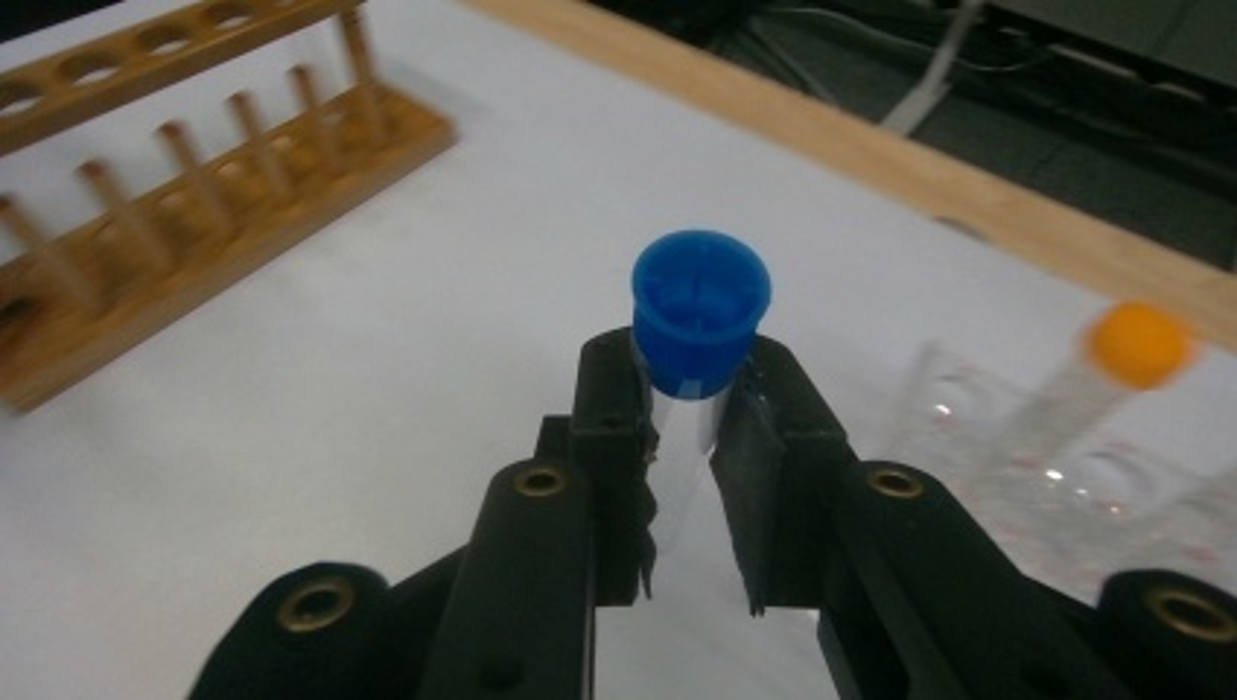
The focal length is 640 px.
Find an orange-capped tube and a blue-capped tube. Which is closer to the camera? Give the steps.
Orange-capped tube: at (1139, 342), depth ≈ 15.4 cm
Blue-capped tube: at (695, 310), depth ≈ 7.6 cm
Comparison: 7.6 < 15.4
Answer: blue-capped tube
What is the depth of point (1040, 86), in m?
1.63
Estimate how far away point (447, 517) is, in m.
0.24
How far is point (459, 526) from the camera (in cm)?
23.7
